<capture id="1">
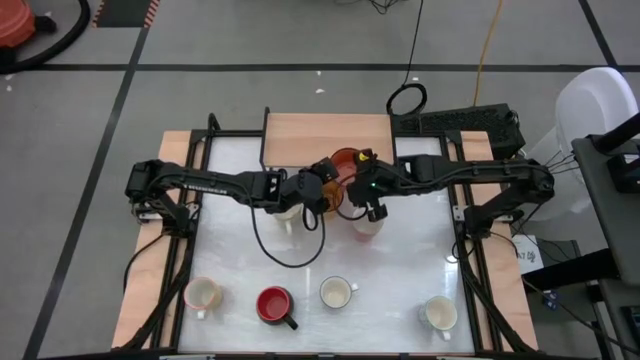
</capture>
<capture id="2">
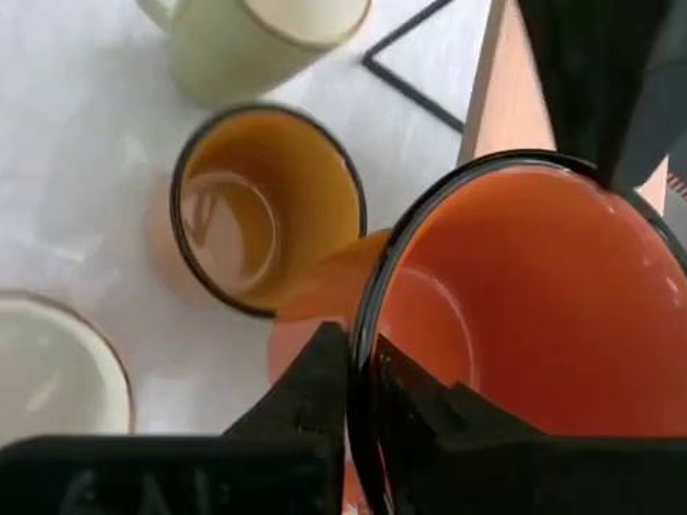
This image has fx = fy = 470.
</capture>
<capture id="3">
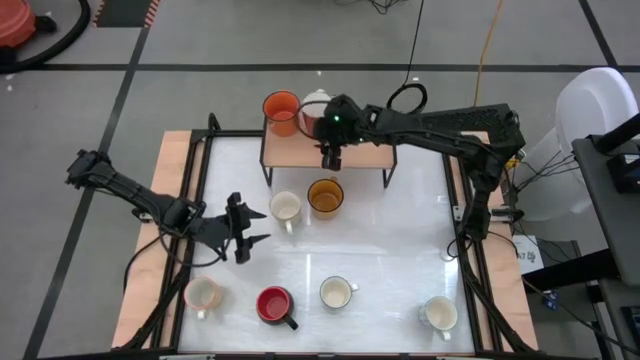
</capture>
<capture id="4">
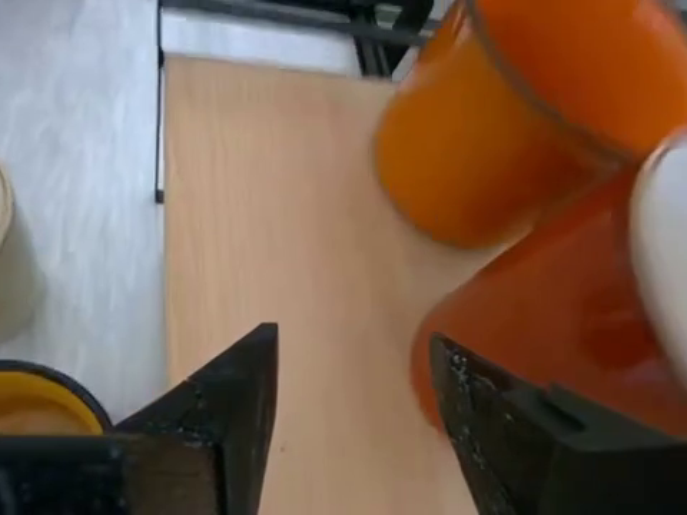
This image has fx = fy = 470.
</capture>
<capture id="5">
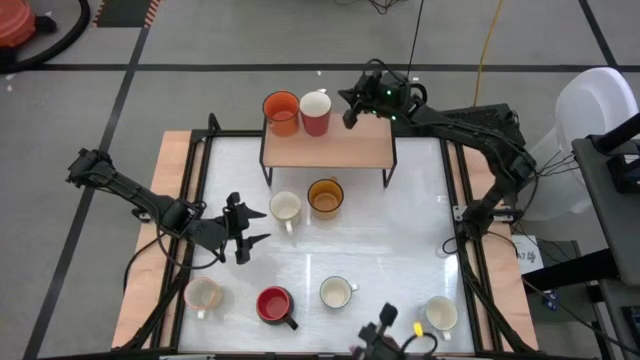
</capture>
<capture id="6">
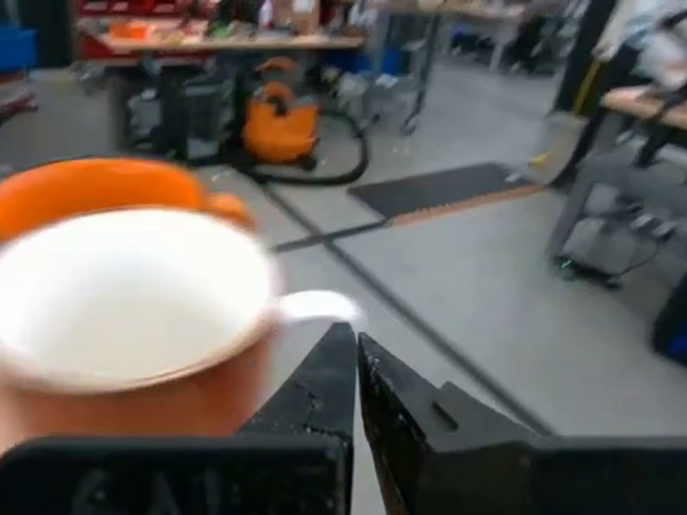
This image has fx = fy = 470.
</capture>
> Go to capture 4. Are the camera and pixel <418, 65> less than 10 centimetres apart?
No
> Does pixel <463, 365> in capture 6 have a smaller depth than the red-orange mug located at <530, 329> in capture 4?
No
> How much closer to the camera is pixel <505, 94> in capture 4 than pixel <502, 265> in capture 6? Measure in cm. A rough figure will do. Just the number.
218
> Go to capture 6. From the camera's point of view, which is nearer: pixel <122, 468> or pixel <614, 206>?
pixel <122, 468>
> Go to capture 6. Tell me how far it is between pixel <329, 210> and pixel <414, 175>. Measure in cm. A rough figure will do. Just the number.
82
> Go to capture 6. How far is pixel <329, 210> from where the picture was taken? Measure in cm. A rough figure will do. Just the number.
254
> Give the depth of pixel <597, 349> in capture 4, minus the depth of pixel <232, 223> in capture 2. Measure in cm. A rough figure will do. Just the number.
-19
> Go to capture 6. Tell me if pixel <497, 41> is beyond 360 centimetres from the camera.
Yes
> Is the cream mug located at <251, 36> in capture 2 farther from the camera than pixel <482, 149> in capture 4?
Yes
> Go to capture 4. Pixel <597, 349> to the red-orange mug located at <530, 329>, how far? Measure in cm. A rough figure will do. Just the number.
2
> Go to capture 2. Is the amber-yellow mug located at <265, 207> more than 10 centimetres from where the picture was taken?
Yes
